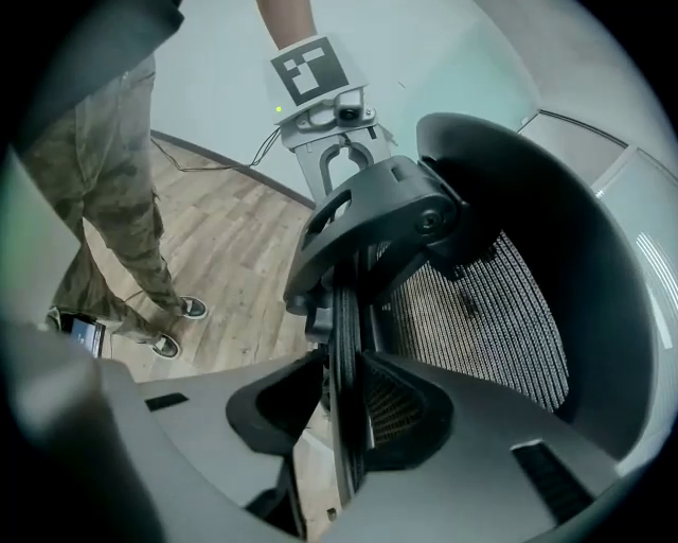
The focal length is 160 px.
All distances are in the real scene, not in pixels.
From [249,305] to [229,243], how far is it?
1.584 feet

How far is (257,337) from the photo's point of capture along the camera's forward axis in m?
0.819

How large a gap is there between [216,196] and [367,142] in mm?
1527

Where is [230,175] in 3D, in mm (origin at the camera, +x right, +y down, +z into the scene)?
(-1126, -976, 1292)

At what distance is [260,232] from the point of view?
118.4cm

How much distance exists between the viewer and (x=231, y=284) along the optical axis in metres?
0.872

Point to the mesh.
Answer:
(497, 319)

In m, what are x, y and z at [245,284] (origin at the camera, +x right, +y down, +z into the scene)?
(-0.609, 0.085, 0.926)

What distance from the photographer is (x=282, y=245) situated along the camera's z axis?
124.7cm

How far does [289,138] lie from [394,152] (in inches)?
55.81

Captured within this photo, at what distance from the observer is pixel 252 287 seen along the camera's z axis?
0.946 meters

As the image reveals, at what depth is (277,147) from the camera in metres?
1.304

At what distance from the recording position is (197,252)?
0.822m

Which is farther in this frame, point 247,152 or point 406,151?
point 247,152

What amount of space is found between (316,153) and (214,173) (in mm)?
1811

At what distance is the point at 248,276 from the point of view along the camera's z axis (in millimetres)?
965

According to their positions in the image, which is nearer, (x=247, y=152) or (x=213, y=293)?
(x=213, y=293)

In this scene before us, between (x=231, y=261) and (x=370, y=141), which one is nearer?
(x=370, y=141)
